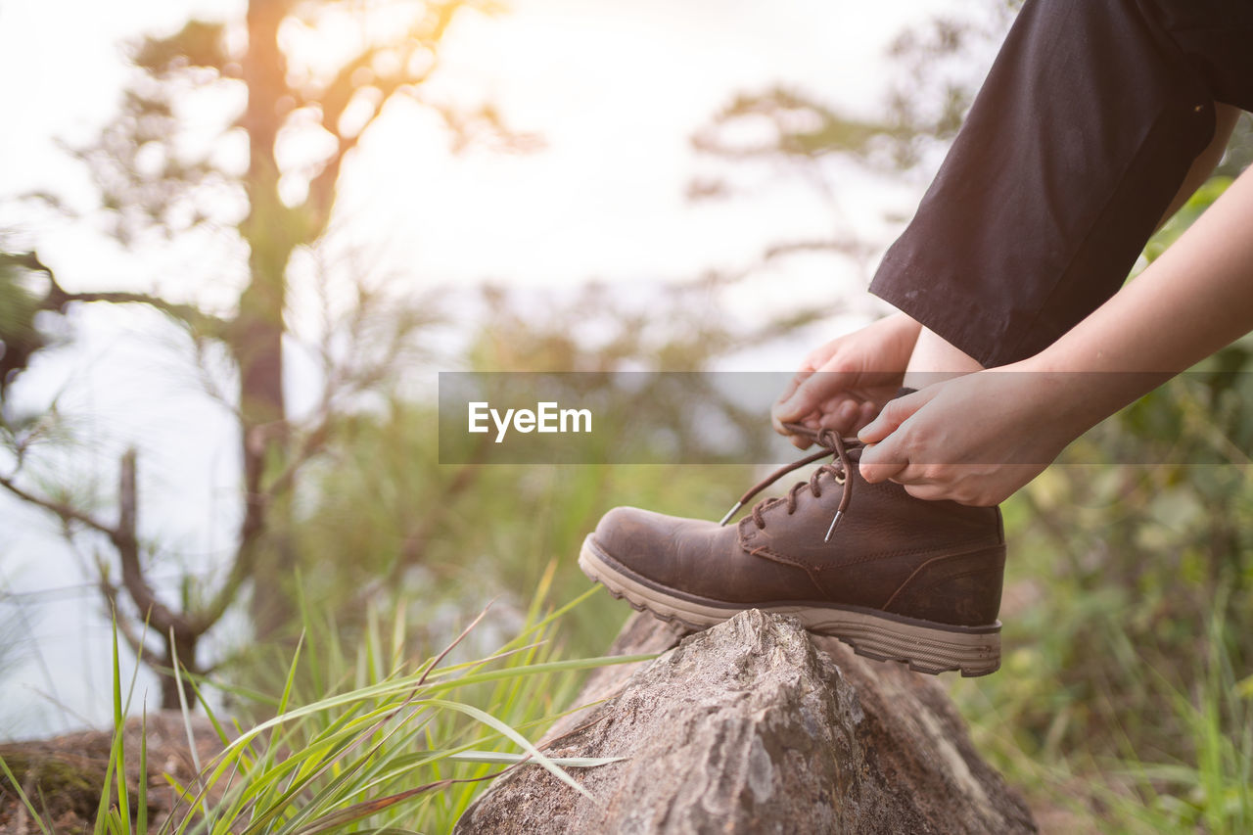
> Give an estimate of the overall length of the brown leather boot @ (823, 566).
Measured along its longest side, the brown leather boot @ (823, 566) is about 284 mm.
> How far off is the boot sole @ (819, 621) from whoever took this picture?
Seen from the camera, the boot sole @ (819, 621) lies at a depth of 655 mm.
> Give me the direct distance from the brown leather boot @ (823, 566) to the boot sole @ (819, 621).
As the crow flies, the brown leather boot @ (823, 566) to the boot sole @ (819, 621) is 44 mm.
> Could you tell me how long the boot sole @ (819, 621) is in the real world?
A ruler laid along the boot sole @ (819, 621) would read about 291 mm.
